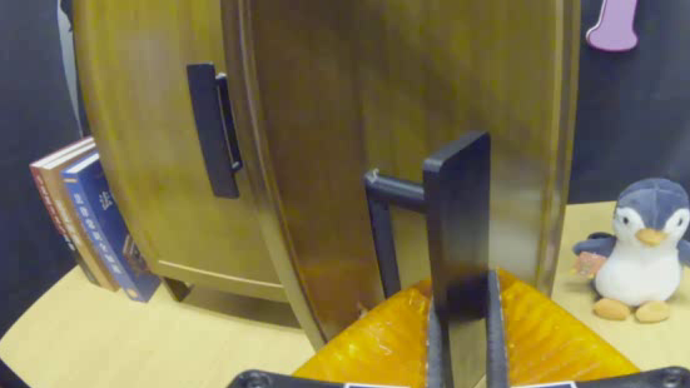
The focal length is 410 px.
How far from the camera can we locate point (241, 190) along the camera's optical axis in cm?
43.3

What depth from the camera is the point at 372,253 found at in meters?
0.165

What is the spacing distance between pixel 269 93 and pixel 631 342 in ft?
1.767

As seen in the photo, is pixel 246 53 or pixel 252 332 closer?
pixel 246 53

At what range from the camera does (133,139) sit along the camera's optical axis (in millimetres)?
442

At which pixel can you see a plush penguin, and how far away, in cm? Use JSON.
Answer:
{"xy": [641, 250], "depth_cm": 38.9}

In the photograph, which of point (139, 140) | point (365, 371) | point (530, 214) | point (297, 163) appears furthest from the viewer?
point (139, 140)

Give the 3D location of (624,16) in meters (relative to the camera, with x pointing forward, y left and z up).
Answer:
(0.583, -0.554, 0.399)

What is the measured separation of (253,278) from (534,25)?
0.461 meters

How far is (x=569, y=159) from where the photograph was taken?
0.317 metres

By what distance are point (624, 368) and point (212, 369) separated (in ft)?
1.817

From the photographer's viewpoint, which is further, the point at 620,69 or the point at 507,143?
the point at 620,69

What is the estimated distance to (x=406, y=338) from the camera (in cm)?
10.4

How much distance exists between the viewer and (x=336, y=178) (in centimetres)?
14.1

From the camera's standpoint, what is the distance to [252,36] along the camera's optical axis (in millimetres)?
99

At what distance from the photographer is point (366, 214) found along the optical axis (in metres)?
0.157

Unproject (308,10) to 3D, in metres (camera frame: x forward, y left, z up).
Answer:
(0.109, 0.014, 0.061)

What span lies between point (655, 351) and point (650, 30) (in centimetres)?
72.0
